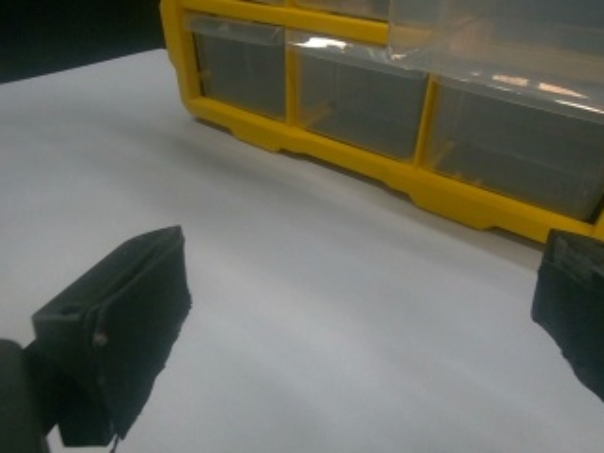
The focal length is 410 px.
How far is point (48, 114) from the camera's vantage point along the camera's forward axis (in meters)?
0.451

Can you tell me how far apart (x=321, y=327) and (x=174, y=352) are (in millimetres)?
75

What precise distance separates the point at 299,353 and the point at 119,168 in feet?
0.793

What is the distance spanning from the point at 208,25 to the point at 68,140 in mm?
174

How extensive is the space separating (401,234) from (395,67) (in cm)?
11.2

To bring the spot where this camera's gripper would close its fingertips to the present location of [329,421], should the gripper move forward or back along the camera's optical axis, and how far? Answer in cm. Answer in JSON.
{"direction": "forward", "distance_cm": 6.4}

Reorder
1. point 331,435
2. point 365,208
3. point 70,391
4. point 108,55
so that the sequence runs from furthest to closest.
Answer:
point 108,55 → point 365,208 → point 331,435 → point 70,391

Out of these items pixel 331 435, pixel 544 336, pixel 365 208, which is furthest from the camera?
pixel 365 208

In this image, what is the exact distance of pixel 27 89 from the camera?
1.681ft

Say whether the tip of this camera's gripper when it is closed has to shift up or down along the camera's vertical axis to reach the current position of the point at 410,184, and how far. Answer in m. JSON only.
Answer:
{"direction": "up", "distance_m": 0.038}

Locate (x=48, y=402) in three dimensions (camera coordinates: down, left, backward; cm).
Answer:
(2.7, 3.9, -6.5)

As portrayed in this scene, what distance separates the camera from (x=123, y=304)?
0.071 m

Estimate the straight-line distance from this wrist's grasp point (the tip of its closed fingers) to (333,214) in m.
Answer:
0.189

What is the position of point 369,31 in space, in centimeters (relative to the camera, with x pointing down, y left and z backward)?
(-13.0, -4.5, -27.0)

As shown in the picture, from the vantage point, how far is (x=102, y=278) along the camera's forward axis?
73 millimetres

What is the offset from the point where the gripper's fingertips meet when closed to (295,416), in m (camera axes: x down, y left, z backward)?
(0.076, 0.016, -0.067)

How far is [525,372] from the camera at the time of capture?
0.193m

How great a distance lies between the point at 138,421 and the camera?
177mm

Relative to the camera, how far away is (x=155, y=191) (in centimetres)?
32.5

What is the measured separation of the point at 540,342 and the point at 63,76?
24.28 inches

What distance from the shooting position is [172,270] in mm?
84

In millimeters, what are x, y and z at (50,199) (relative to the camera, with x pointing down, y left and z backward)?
(-21, 190, -317)

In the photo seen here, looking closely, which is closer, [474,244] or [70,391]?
[70,391]

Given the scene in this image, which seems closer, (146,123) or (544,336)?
(544,336)

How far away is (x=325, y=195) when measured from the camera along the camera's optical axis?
0.321 meters

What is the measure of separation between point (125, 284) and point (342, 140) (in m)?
0.285
